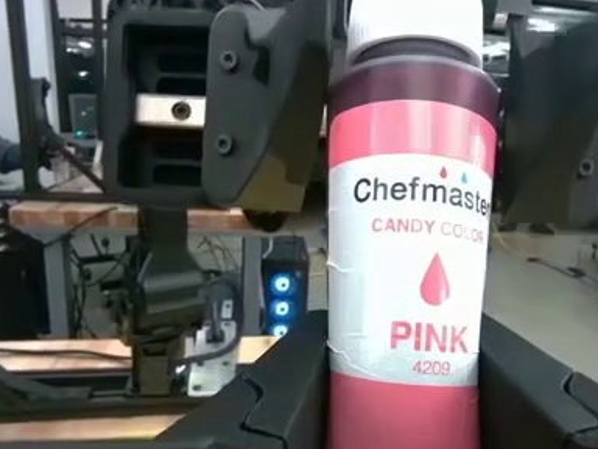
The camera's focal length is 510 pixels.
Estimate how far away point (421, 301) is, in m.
0.08
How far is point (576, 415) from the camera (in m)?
0.06
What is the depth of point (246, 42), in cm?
14.0
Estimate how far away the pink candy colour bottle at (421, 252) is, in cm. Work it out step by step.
Physical span: about 2.7 cm
Edge pixels: (329, 251), (486, 254)
Apparent span = sqrt((486 - 329)^2 + (254 - 251)^2) = 157 px
Depth = focal length * physical span / apparent span = 510 * 2.7 / 157 = 8.8 cm
